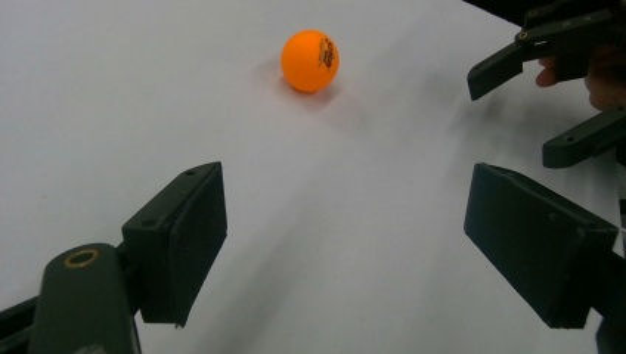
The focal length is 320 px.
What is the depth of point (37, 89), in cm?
18.6
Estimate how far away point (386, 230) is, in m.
0.180
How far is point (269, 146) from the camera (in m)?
0.197
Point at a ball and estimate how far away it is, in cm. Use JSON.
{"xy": [310, 61], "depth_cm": 20.3}
